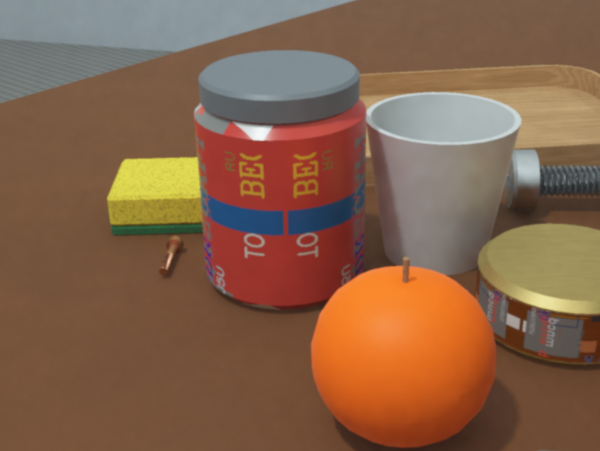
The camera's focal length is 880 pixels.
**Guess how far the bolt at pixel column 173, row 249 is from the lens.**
501 mm.

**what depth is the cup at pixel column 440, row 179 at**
447 mm.

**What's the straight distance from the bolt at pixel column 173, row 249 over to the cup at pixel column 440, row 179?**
157 mm.

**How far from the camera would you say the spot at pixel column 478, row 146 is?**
438 mm.

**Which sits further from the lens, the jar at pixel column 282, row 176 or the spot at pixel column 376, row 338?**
The jar at pixel column 282, row 176.

